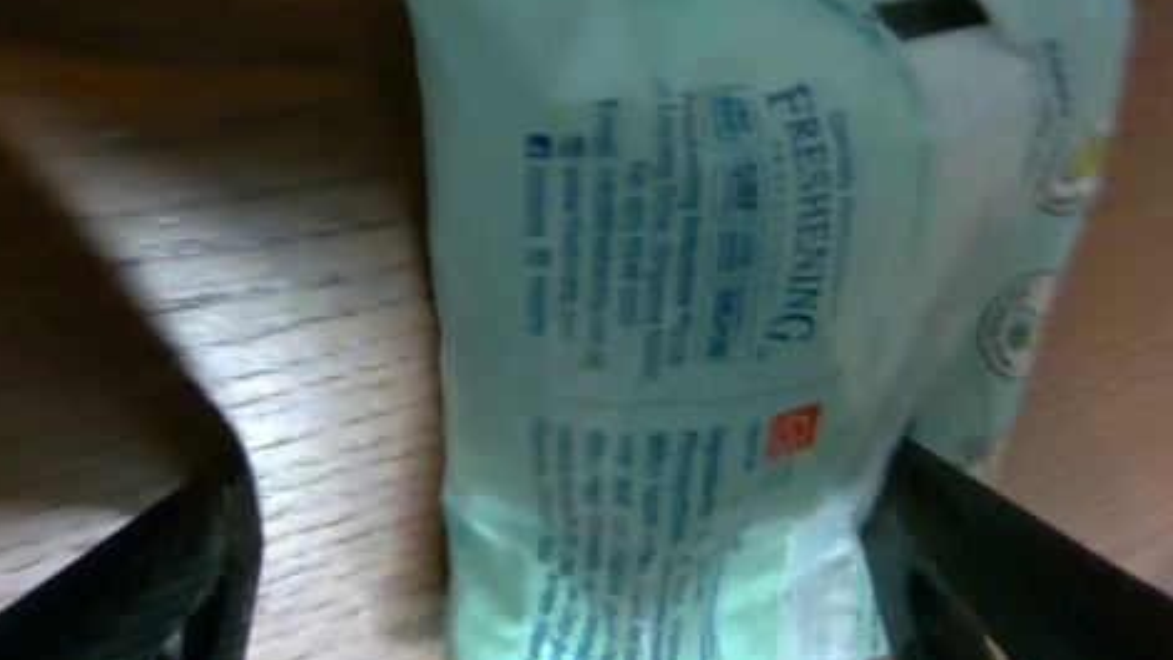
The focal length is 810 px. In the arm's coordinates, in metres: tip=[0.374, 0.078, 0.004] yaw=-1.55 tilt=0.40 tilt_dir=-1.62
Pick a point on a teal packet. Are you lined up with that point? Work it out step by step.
Teal packet: at (763, 188)
Going straight down, the gripper lands at: (529, 519)
Gap right in the picture ≈ 0.017 m
Gap up in the picture ≈ 0.045 m
Picture right, in the arm's axes = (cos(yaw), sin(yaw)) = (cos(-1.55), sin(-1.55)) = (0.021, -1.000)
Picture up, in the arm's axes = (-sin(yaw), cos(yaw)) = (1.000, 0.021)
Move = gap right × picture right + gap up × picture up = 0.017 × (0.021, -1.000) + 0.045 × (1.000, 0.021) = (0.045, -0.016) m
New position = tip + move = (0.374, 0.078) + (0.045, -0.016) = (0.419, 0.062) m
Length of the move = √(0.045² + (-0.016)²) = 0.048 m
Lined up (within 0.02 m)? 0.048 ≥ 0.02, so no
